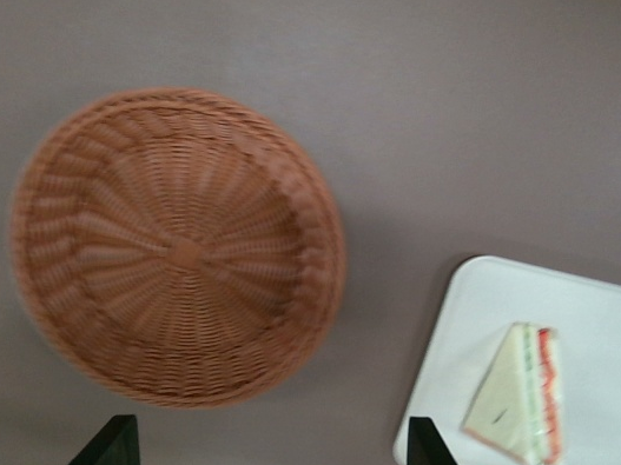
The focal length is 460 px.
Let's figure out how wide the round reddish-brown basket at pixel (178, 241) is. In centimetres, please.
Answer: Roughly 28.8 centimetres.
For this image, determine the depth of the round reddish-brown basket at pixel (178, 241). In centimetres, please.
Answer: I'd estimate 43.9 centimetres.
